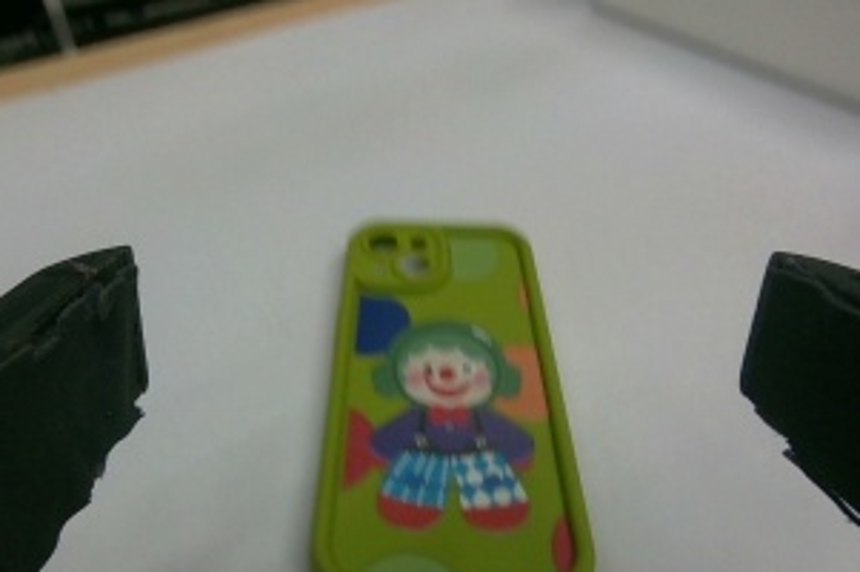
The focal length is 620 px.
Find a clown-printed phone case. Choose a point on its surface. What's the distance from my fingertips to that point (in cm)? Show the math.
Where the fingertips would meet: pixel (438, 294), depth ≈ 11.4 cm
Clown-printed phone case: pixel (450, 513), depth ≈ 17.2 cm
Ahead = object depth - fingertip depth = 17.2 - 11.4 = 5.8 cm
Right of the fingertips ≈ 0.8 cm
Down from the fingertips ≈ 6.5 cm
Straight-line distance = √(ahead² + right² + down²) = √(5.8² + 0.8² + 6.5²) = 8.7 cm
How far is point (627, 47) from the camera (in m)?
0.426
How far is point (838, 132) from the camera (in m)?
0.342
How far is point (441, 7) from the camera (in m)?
0.487
